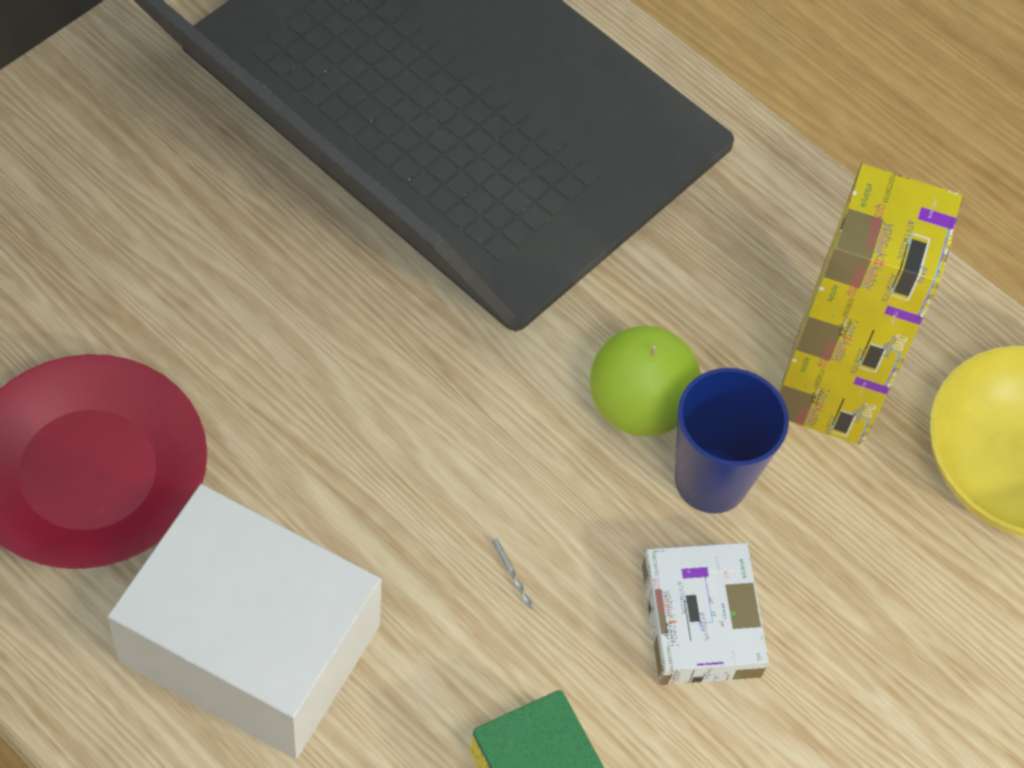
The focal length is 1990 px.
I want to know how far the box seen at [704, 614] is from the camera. About 1.3 m
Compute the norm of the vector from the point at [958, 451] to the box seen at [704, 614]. About 0.2 m
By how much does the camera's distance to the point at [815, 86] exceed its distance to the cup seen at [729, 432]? About 1.0 m
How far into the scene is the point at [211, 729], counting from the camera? About 1.3 m
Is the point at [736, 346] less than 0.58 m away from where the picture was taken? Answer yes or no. No
